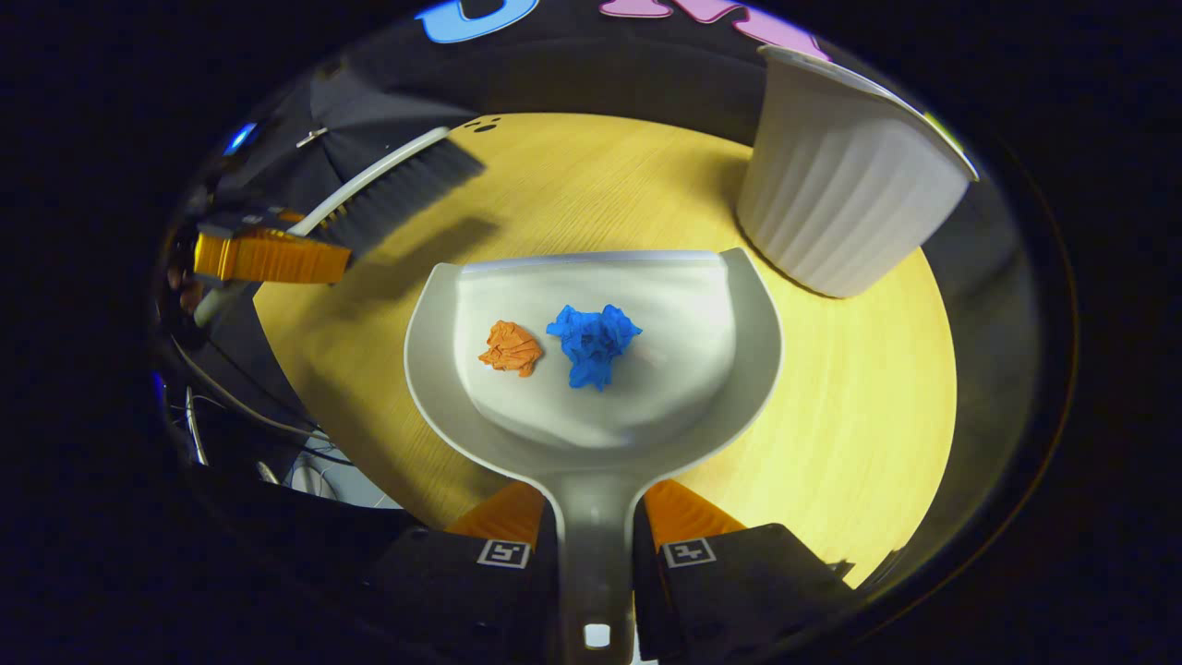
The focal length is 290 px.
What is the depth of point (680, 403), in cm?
15.9
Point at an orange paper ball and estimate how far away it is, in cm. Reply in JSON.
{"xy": [511, 347], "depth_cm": 17.3}
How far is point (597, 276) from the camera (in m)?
0.186
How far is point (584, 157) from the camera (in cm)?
30.1
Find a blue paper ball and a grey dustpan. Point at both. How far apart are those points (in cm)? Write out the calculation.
Blue paper ball: at (591, 343), depth ≈ 16.8 cm
Grey dustpan: at (591, 416), depth ≈ 16.0 cm
Gap across the image ≈ 4.6 cm
Depth gap = 16.8 - 16.0 = 0.8 cm
Straight-line distance = √(gap across the image² + depth gap²) = √(4.6² + 0.8²) = 4.7 cm
